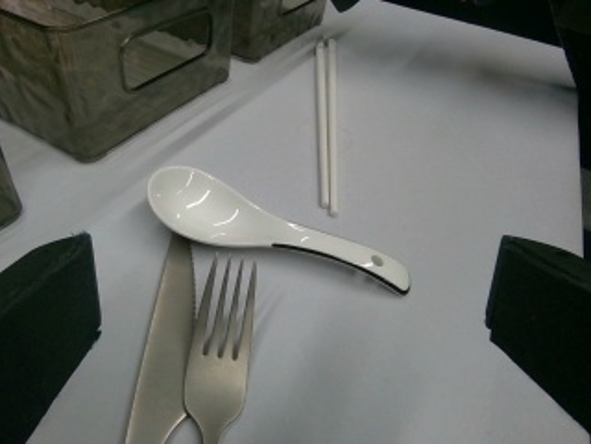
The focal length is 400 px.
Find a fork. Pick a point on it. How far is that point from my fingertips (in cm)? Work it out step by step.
Where the fingertips would meet: pixel (290, 248), depth ≈ 11.4 cm
Fork: pixel (217, 370), depth ≈ 15.7 cm
Ahead = object depth − fingertip depth = 15.7 − 11.4 = 4.3 cm
Right of the fingertips ≈ -2.5 cm
Down from the fingertips ≈ 5.1 cm
Straight-line distance = √(ahead² + right² + down²) = √(4.3² + (-2.5)² + 5.1²) = 7.1 cm
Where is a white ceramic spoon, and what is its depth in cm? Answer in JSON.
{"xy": [204, 209], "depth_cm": 20.6}
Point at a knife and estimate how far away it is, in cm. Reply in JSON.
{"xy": [157, 415], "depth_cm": 14.2}
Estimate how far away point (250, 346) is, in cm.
16.5
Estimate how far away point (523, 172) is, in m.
0.28
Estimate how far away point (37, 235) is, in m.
0.19
